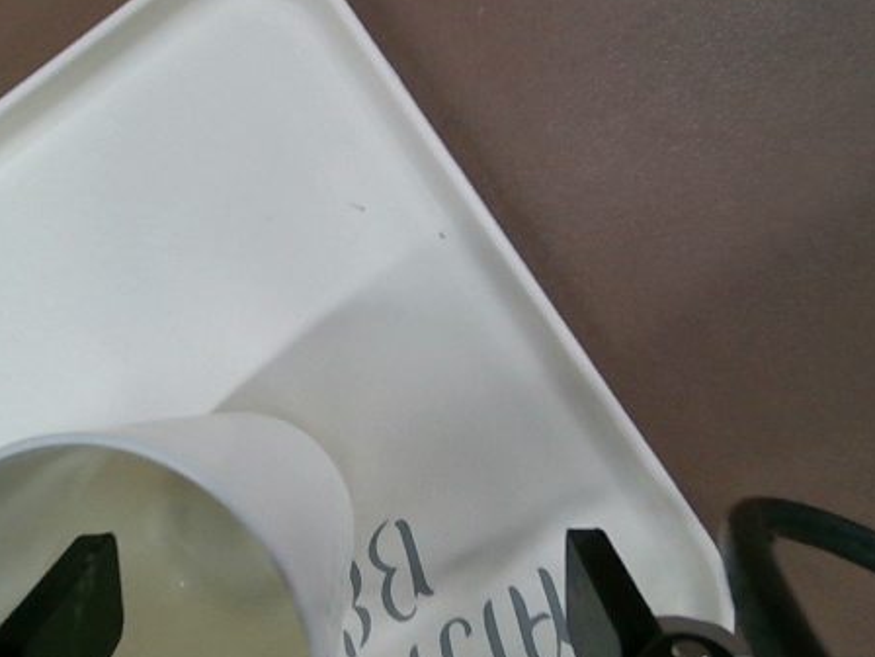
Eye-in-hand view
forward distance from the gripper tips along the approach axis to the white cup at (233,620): 24 mm
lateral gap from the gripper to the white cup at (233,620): left: 29 mm
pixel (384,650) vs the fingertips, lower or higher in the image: lower
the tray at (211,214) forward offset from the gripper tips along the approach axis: 47 mm
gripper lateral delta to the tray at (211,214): left: 37 mm
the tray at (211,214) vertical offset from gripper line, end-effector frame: up: 69 mm
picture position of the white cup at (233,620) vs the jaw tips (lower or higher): lower
